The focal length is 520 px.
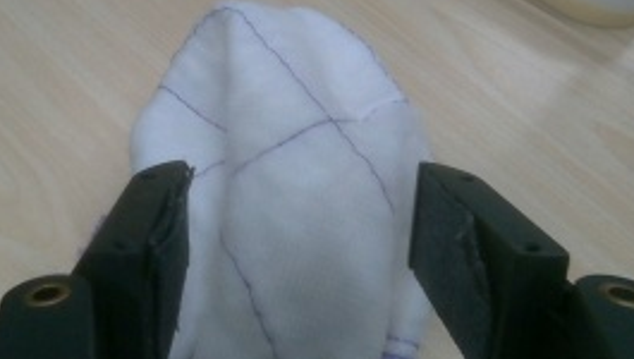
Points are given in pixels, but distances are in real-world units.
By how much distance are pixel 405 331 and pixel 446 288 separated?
0.180 feet

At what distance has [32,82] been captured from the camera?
7.70 inches

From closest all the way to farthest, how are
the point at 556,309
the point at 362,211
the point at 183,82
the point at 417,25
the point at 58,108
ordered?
the point at 556,309 → the point at 362,211 → the point at 183,82 → the point at 58,108 → the point at 417,25

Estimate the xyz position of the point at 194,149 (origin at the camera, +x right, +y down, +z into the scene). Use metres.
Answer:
(-0.033, -0.008, 0.137)

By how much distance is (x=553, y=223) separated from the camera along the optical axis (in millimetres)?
205

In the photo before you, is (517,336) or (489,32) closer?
(517,336)

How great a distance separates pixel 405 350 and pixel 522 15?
0.190 m

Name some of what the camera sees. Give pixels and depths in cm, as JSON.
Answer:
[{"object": "white cloth", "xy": [285, 226], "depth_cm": 12.1}]

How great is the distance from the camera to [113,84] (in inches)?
7.93

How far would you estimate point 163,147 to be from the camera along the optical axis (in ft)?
0.453

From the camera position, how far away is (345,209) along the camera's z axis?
0.127 meters

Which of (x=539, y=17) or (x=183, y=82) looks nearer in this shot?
(x=183, y=82)

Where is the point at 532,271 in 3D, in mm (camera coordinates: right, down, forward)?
(29, 12, 75)

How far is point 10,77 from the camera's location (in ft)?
0.640

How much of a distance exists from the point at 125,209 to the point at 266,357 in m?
0.056

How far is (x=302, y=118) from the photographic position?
0.131m

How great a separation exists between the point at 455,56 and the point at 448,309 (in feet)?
0.569

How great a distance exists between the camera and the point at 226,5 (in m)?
0.150
